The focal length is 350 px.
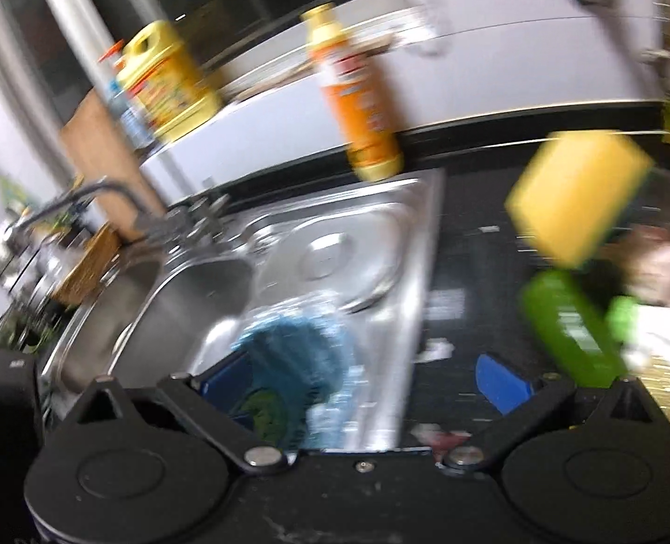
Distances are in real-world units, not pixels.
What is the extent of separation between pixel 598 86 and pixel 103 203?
1097 millimetres

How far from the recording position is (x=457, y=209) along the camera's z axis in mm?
357

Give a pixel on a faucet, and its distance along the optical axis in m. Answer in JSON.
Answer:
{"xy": [123, 188], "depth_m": 0.549}

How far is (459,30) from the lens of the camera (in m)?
0.320

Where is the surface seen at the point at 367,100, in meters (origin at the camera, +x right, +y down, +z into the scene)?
(0.036, -0.210, 0.388)

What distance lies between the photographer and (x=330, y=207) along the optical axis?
48.6cm

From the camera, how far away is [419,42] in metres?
0.348

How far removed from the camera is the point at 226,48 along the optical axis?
55.5 cm

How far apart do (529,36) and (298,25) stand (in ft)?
1.222

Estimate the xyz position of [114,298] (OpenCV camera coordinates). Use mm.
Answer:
(-597, 70, 800)

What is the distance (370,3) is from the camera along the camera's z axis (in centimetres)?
41.2

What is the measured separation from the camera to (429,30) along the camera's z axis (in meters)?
0.333

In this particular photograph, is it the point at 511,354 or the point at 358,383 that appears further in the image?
the point at 358,383

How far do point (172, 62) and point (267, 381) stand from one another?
545 mm

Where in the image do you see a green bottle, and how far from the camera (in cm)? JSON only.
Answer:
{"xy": [570, 336], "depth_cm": 17.9}

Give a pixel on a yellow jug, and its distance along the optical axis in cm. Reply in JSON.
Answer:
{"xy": [168, 79], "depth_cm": 49.8}

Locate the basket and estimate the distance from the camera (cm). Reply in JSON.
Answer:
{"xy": [295, 350], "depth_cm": 38.8}

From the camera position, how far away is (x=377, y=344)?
0.303 m

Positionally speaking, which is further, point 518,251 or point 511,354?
point 518,251

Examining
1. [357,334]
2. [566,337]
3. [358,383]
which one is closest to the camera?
[566,337]

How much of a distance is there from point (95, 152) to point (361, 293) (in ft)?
2.508
